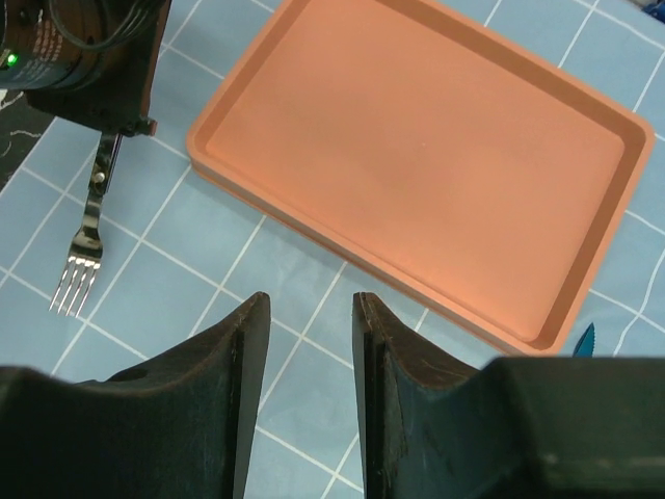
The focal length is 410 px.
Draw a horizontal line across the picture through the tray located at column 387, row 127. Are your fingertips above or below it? The fingertips appear below the tray located at column 387, row 127 in the picture.
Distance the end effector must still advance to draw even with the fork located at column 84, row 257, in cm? The fork located at column 84, row 257 is 12.6 cm ahead.
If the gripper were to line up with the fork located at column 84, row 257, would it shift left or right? Going by the photo, left.
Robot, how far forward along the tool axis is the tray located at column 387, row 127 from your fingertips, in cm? 23.4 cm.
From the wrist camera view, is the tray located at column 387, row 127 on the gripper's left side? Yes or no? no
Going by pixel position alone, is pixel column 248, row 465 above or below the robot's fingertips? In the image, pixel column 248, row 465 is below the robot's fingertips.
